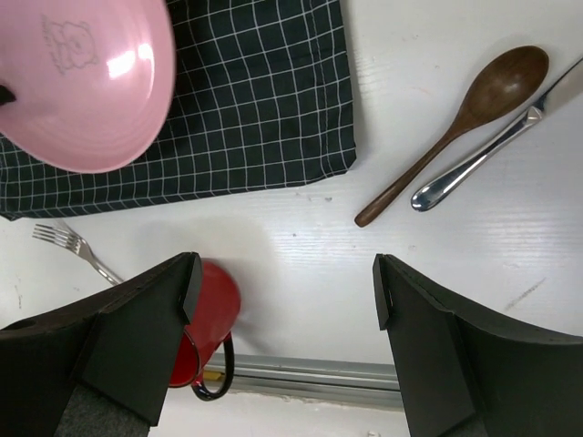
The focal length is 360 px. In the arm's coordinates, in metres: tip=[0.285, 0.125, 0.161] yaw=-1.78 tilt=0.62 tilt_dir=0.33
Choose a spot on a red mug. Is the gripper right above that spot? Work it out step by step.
Red mug: pixel (217, 309)
Spot straight below the gripper: (358, 179)
Gap right in the image ≈ -0.111 m
Gap up in the image ≈ -0.119 m
Image right, in the arm's axes = (cos(yaw), sin(yaw)) = (cos(-1.78), sin(-1.78)) = (-0.208, -0.978)
Image up, in the arm's axes = (-sin(yaw), cos(yaw)) = (0.978, -0.208)
Move = gap right · image right + gap up · image up = -0.111 · (-0.208, -0.978) + (-0.119) · (0.978, -0.208) = (-0.093, 0.133) m
Target = tip + move = (0.285, 0.125) + (-0.093, 0.133) = (0.192, 0.258) m
Distance to move = √((-0.093)² + 0.133²) = 0.162 m
Lined up (within 0.02 m)? 0.162 ≥ 0.02, so no
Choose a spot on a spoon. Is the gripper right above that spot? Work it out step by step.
Spoon: pixel (515, 75)
Spot straight below the gripper: (358, 179)
Gap right in the image ≈ 0.092 m
Gap up in the image ≈ 0.076 m
Image right, in the arm's axes = (cos(yaw), sin(yaw)) = (cos(-1.78), sin(-1.78)) = (-0.208, -0.978)
Image up, in the arm's axes = (-sin(yaw), cos(yaw)) = (0.978, -0.208)
Move = gap right · image right + gap up · image up = 0.092 · (-0.208, -0.978) + 0.076 · (0.978, -0.208) = (0.055, -0.106) m
Target = tip + move = (0.285, 0.125) + (0.055, -0.106) = (0.340, 0.019) m
Distance to move = √(0.055² + (-0.106)²) = 0.119 m
Lined up (within 0.02 m)? 0.119 ≥ 0.02, so no
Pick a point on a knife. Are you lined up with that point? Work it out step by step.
Knife: pixel (567, 86)
Spot straight below the gripper: (358, 179)
Gap right in the image ≈ 0.125 m
Gap up in the image ≈ 0.070 m
Image right, in the arm's axes = (cos(yaw), sin(yaw)) = (cos(-1.78), sin(-1.78)) = (-0.208, -0.978)
Image up, in the arm's axes = (-sin(yaw), cos(yaw)) = (0.978, -0.208)
Move = gap right · image right + gap up · image up = 0.125 · (-0.208, -0.978) + 0.070 · (0.978, -0.208) = (0.042, -0.137) m
Target = tip + move = (0.285, 0.125) + (0.042, -0.137) = (0.327, -0.012) m
Distance to move = √(0.042² + (-0.137)²) = 0.143 m
Lined up (within 0.02 m)? 0.143 ≥ 0.02, so no
